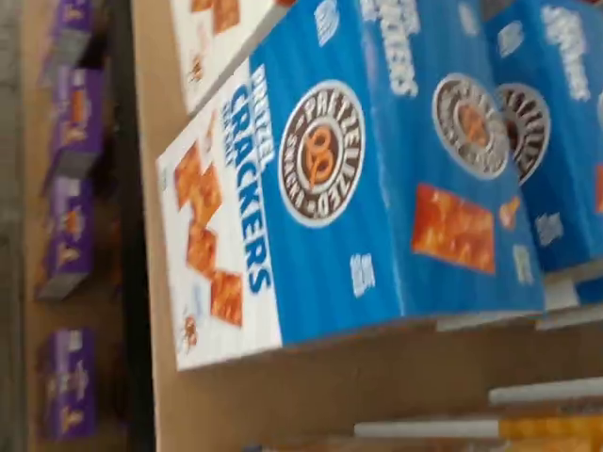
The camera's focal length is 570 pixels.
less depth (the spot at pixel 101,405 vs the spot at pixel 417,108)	spot at pixel 417,108
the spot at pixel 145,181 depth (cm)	37.8
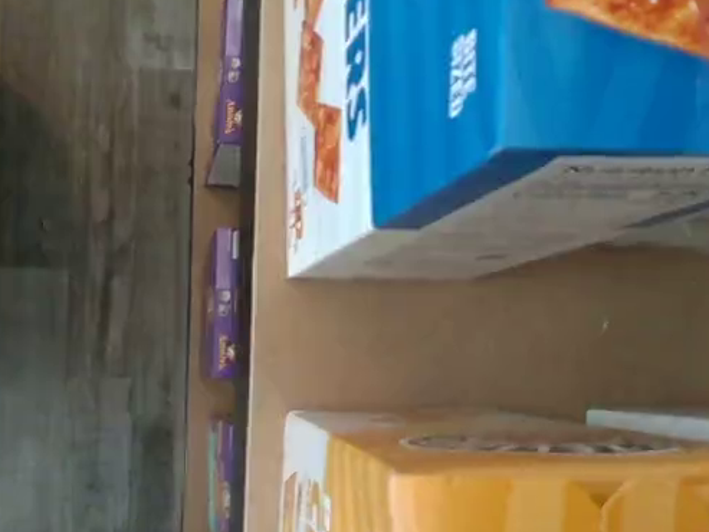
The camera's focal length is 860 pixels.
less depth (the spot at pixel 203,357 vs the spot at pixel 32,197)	spot at pixel 203,357
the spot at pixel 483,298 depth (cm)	34.9
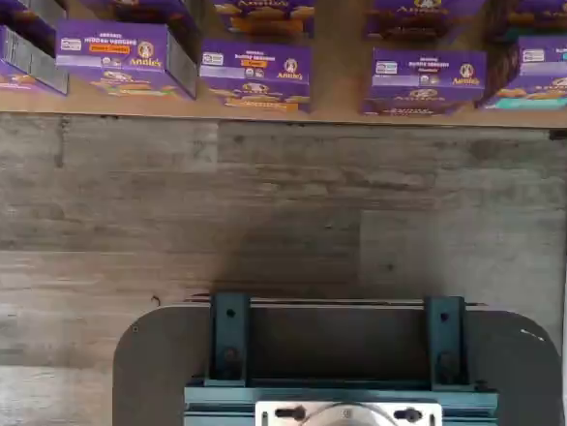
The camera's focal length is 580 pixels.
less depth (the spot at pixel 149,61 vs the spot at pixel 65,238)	spot at pixel 149,61
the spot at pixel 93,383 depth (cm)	101.2
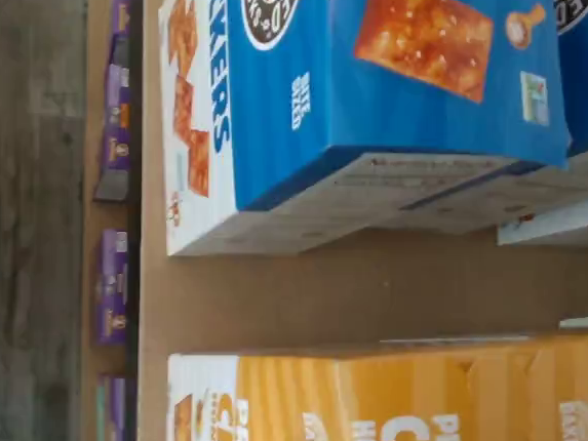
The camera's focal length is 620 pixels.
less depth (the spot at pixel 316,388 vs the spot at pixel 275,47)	spot at pixel 316,388
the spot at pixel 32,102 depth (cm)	102.9
